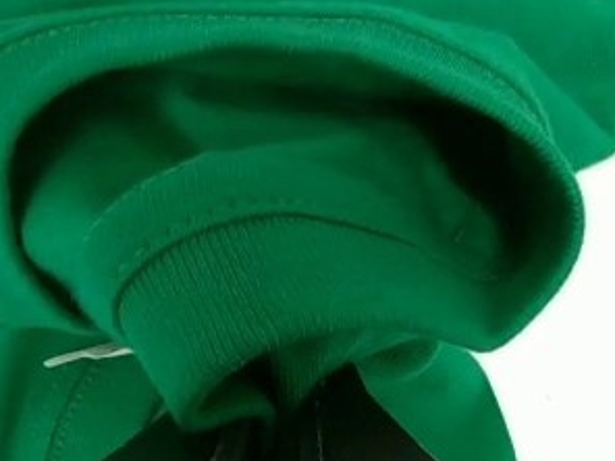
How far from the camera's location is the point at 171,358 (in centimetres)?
10.1

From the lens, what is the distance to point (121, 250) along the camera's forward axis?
0.109 meters

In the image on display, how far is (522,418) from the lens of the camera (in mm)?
213

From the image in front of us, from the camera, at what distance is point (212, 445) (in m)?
0.089

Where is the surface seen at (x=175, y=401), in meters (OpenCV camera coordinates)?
(-0.016, 0.020, 0.098)

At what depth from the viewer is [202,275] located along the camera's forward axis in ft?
0.339

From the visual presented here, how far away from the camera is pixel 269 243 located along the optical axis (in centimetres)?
10.6

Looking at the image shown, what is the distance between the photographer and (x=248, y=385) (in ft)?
0.352

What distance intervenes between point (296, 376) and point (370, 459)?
0.023 meters

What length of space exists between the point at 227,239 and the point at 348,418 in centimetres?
2.7

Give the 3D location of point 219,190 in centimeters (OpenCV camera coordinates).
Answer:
(-1.2, -0.5, 10.8)

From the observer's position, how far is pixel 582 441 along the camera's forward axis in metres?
0.211

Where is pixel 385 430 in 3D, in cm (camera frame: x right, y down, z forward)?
(0.9, 2.3, 9.3)

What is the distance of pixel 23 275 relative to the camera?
13.6cm
